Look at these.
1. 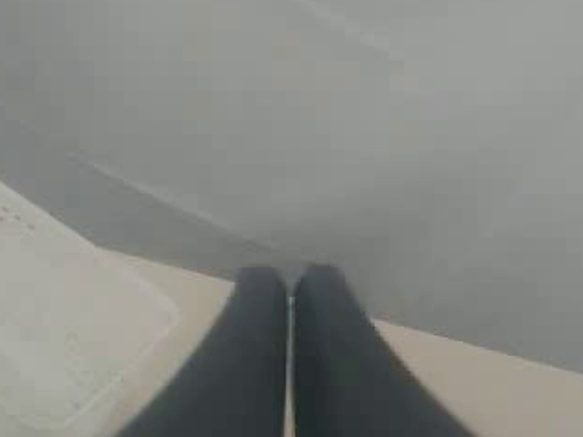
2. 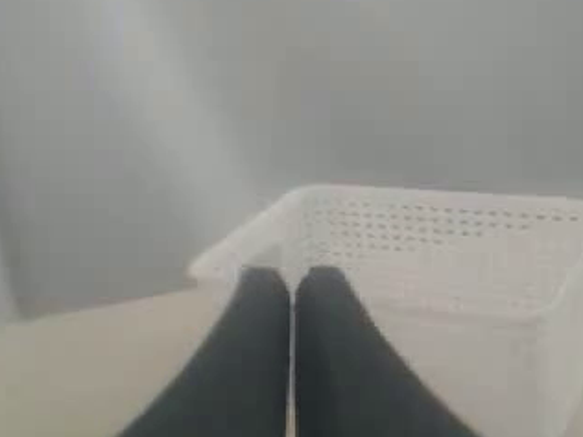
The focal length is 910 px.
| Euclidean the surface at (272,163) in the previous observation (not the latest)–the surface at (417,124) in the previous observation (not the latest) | 18.3cm |
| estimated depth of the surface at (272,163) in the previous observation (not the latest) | 109.5cm |
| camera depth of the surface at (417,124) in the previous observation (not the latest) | 109.3cm |
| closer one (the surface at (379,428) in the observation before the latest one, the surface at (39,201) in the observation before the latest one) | the surface at (379,428) in the observation before the latest one |
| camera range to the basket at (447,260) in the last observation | 64.9cm |
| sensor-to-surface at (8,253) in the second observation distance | 92.4cm |
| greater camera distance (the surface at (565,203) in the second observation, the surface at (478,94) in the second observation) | the surface at (478,94) in the second observation |
